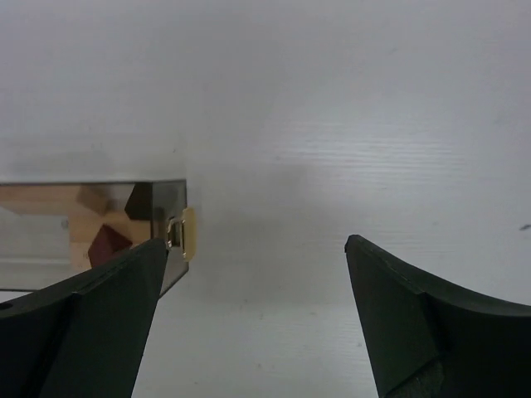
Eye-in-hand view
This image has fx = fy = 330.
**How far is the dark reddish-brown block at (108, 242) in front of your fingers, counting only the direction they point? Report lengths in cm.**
5.3

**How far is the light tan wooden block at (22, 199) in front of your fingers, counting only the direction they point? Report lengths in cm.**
10.7

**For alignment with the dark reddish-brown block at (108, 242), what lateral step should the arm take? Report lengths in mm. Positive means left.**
114

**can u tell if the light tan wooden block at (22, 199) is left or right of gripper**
left

